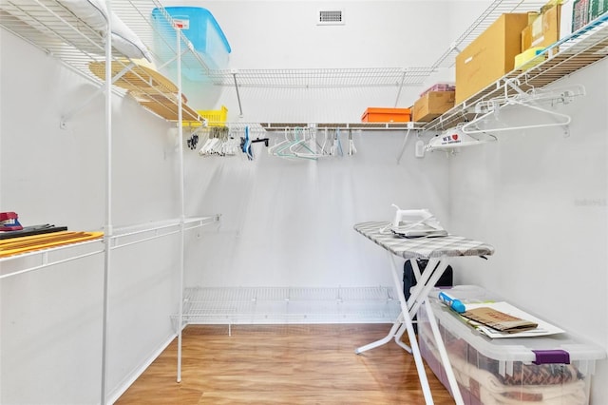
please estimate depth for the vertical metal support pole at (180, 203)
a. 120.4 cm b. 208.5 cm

b

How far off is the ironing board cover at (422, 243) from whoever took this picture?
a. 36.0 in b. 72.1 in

b

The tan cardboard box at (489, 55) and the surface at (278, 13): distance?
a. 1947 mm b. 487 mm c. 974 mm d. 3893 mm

a

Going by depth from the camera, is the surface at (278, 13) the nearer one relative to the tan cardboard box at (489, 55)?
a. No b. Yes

a

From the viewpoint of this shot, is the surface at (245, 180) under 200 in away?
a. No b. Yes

b

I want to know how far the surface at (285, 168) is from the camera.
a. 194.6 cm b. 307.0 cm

b

